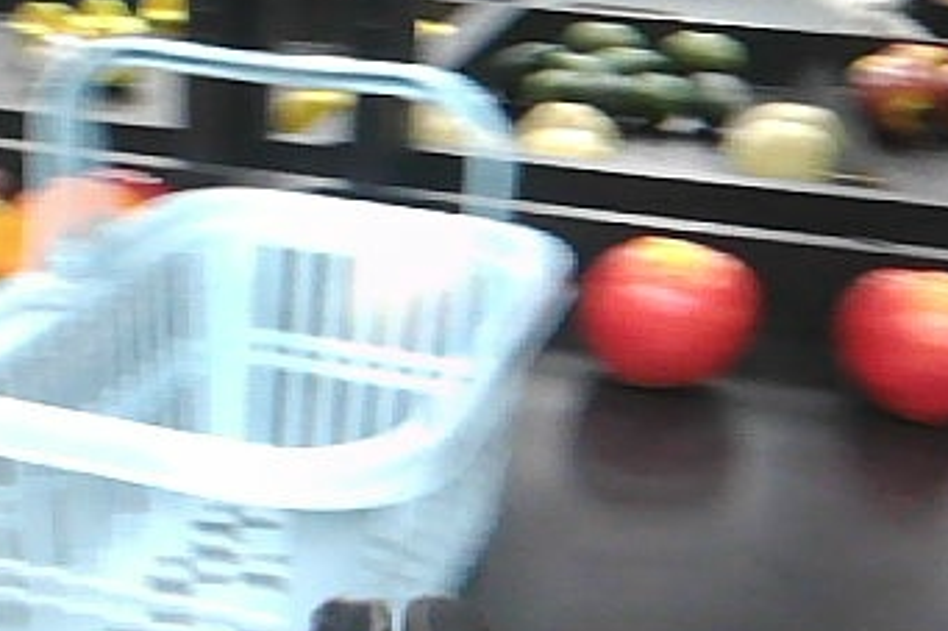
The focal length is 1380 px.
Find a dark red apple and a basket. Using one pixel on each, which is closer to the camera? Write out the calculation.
Dark red apple: pixel (935, 343), depth ≈ 79.5 cm
Basket: pixel (137, 518), depth ≈ 45.9 cm
Compare the depths: 45.9 < 79.5
Closer to the camera: basket
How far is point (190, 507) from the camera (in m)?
0.45
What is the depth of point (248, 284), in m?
0.69
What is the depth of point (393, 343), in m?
0.68
